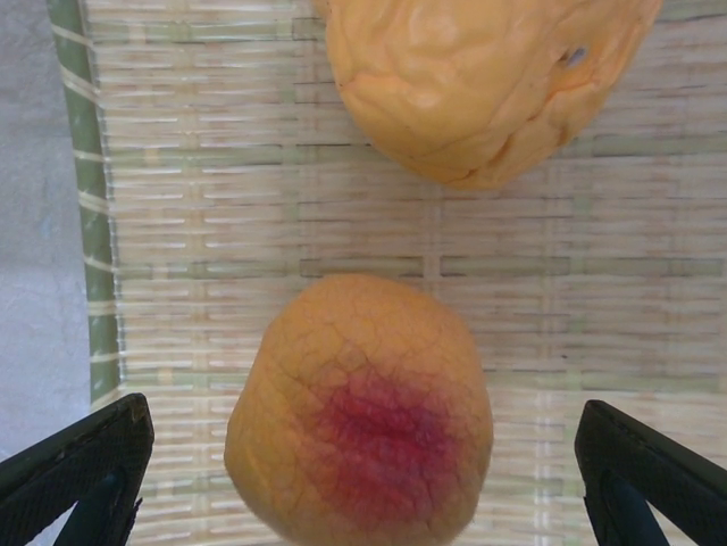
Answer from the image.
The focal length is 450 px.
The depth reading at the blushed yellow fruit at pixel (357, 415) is 8.8 centimetres.
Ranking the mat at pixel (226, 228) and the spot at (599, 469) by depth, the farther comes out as the mat at pixel (226, 228).
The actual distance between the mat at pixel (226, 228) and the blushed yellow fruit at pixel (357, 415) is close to 7.6 centimetres.
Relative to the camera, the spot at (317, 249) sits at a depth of 13.6 centimetres.
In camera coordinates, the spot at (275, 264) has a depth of 13.8 centimetres.
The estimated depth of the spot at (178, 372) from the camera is 14.2 centimetres.
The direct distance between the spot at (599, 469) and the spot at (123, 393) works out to 13.3 centimetres.
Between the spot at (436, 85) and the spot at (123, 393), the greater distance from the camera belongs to the spot at (123, 393).
